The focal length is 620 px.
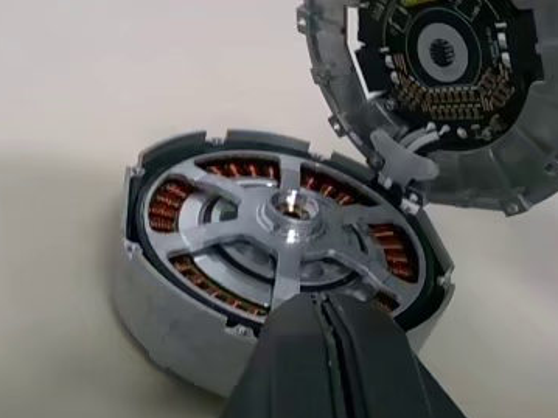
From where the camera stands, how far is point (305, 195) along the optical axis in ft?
0.589

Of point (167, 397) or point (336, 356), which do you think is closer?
point (336, 356)

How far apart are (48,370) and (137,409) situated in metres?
0.025

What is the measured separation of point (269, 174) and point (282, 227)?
31 mm

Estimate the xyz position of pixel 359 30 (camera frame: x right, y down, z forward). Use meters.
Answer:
(0.022, -0.048, 0.170)

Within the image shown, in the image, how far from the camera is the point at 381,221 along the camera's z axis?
0.597 ft

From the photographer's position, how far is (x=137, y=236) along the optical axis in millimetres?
161

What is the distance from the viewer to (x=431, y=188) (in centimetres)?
17.9

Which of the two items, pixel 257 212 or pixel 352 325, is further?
pixel 257 212

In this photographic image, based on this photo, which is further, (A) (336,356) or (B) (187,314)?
(B) (187,314)

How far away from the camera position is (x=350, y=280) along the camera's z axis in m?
0.154

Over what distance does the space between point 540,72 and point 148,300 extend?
106 mm

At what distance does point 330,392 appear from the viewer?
2.60 inches

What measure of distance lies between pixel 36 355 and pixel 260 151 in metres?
0.092

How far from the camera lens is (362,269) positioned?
0.522 feet

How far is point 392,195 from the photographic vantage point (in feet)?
0.630

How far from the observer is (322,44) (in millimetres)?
184

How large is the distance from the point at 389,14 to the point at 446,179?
1.88 inches

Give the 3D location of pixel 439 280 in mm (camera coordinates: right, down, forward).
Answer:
(43, 20, 165)

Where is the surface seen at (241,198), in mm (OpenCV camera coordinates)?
(-11, -3, 174)

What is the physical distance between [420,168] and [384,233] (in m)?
0.021
